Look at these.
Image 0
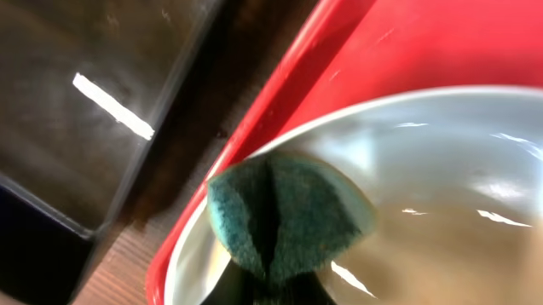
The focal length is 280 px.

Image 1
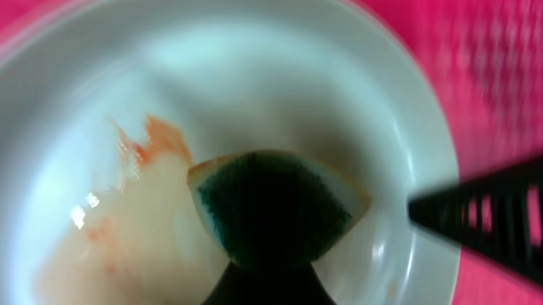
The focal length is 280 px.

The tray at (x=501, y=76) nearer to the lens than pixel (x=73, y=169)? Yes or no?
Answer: No.
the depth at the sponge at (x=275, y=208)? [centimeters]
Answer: 7.2
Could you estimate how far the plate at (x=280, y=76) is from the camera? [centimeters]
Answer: 10.6
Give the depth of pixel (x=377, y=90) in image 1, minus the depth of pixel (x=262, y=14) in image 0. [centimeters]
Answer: 2.4
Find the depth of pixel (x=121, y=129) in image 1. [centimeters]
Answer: 8.9
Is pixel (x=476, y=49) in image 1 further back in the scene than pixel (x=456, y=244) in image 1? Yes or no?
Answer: Yes.
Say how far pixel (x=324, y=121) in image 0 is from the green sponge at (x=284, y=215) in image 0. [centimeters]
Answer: 3.7
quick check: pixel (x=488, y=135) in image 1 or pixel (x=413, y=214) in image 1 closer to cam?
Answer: pixel (x=413, y=214) in image 1
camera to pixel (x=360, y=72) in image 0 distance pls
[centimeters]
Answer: 9.7
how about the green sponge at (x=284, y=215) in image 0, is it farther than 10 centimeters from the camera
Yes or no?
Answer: No.
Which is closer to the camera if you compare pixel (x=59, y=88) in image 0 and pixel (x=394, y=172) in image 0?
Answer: pixel (x=394, y=172) in image 0
